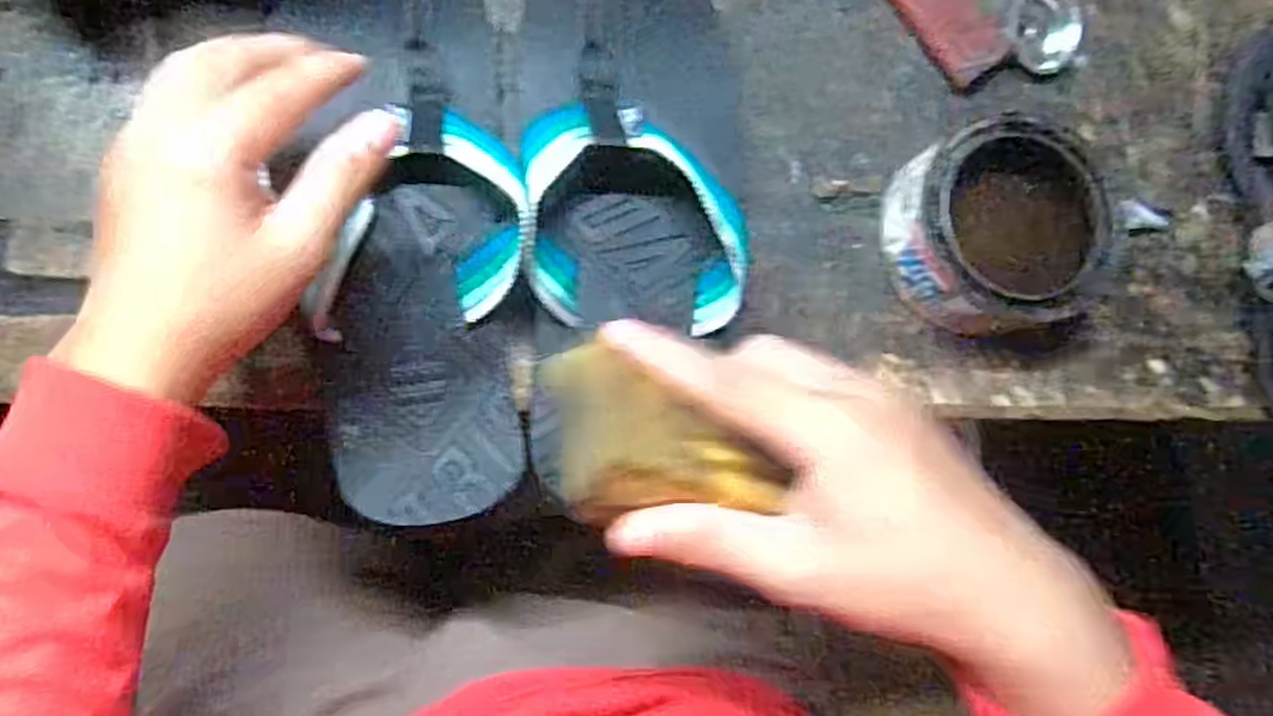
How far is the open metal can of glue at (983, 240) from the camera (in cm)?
42.3
